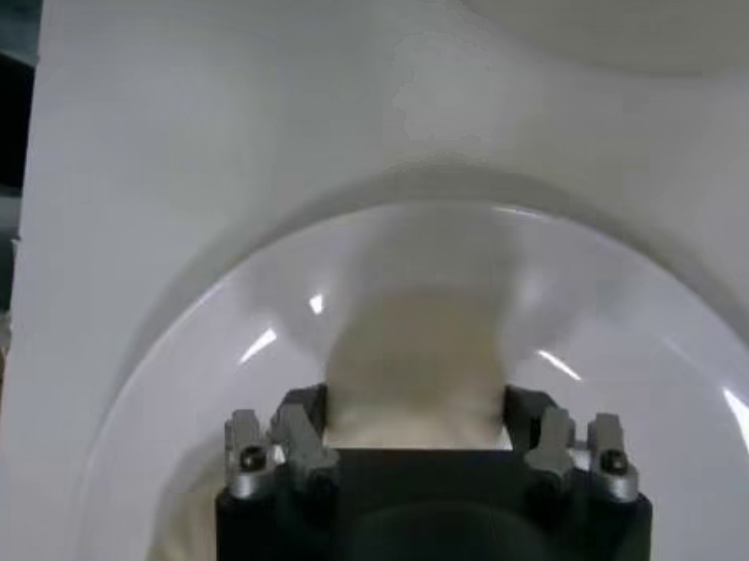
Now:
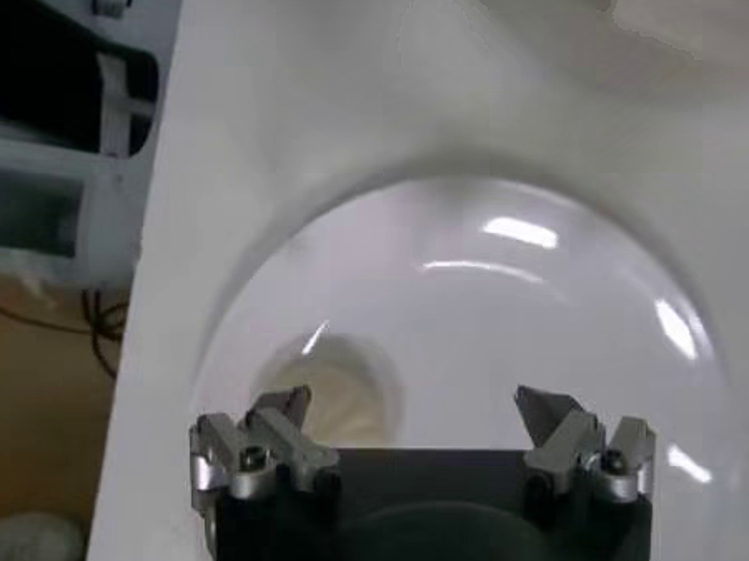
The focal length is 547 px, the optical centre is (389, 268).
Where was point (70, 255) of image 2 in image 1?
hidden
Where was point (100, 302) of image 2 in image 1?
hidden
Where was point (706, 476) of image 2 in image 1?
out of view
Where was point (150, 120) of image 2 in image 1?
hidden
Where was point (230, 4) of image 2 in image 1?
[107, 9]
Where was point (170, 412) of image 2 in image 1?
[65, 543]
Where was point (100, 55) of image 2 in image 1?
hidden
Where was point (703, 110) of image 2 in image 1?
[732, 79]
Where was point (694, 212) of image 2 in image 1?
[736, 215]
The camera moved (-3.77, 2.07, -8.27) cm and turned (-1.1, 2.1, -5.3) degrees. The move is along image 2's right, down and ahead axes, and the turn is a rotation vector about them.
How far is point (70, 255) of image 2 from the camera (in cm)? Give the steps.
Same point in image 1: hidden, so can't triangulate
Depth ≈ 84.6 cm
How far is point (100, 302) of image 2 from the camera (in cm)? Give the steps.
Same point in image 1: hidden, so can't triangulate
Depth ≈ 98.1 cm
